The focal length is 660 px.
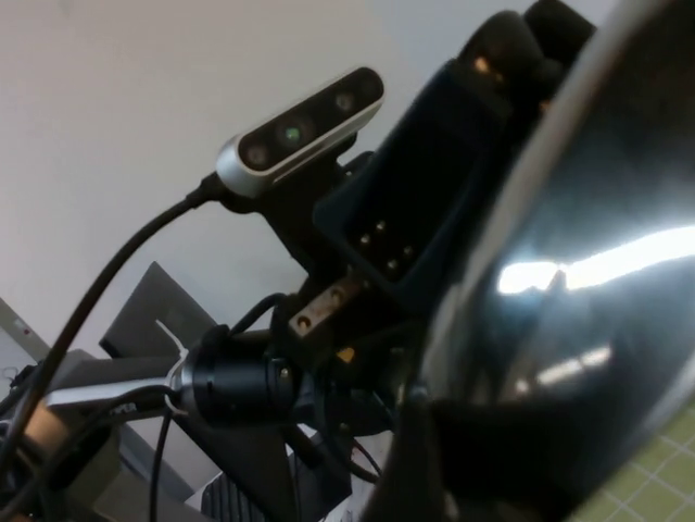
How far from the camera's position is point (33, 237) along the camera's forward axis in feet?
3.64

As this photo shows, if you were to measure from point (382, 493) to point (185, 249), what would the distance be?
3.518 ft

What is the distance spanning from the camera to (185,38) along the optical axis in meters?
0.99

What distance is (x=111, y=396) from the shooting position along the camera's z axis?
385 millimetres

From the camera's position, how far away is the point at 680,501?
0.59 metres

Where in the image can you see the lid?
(588, 218)

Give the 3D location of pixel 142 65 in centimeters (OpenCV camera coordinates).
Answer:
(-30.6, -31.6, 100.2)

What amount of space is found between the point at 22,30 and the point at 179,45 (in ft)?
0.77

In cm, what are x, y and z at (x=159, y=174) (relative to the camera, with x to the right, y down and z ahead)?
(-30.0, -16.3, 106.6)

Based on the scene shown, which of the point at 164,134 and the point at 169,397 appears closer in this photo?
the point at 169,397

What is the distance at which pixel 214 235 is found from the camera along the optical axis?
1.11 m

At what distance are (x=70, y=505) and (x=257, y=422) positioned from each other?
0.20 meters

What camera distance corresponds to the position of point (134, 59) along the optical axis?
3.275ft

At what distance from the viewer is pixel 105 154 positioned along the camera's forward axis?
105.5cm

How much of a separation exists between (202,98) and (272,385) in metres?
0.79

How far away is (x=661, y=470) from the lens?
62.7cm

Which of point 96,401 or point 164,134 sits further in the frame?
point 164,134

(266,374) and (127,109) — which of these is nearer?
(266,374)
